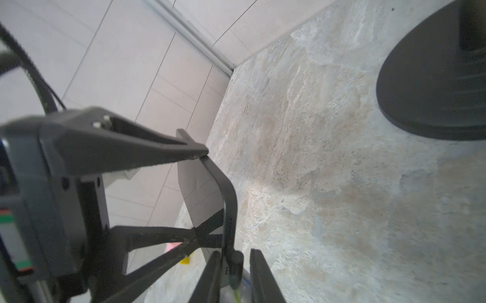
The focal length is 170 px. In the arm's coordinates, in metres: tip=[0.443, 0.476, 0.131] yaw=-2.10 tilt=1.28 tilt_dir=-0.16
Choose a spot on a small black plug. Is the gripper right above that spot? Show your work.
Small black plug: at (235, 265)
Going straight down, the gripper lands at: (334, 273)
Error right in the picture ≈ 0.005 m, ignoring height (the point only appears left of the landing spot because of the viewpoint)
Error up in the picture ≈ -0.005 m, ignoring height (the point only appears above the landing spot because of the viewpoint)
Picture right, in the arm's axes = (cos(yaw), sin(yaw)) = (cos(-2.10), sin(-2.10)) = (-0.505, -0.863)
Picture up, in the arm's axes = (-sin(yaw), cos(yaw)) = (0.863, -0.505)
Move = error right × picture right + error up × picture up = 0.005 × (-0.505, -0.863) + (-0.005) × (0.863, -0.505) = (-0.007, -0.002) m
New position = tip + move = (0.443, 0.476) + (-0.007, -0.002) = (0.436, 0.474) m
Distance to move = √((-0.007)² + (-0.002)²) = 0.007 m
Lined up (within 0.02 m)? 0.007 < 0.02, so yes
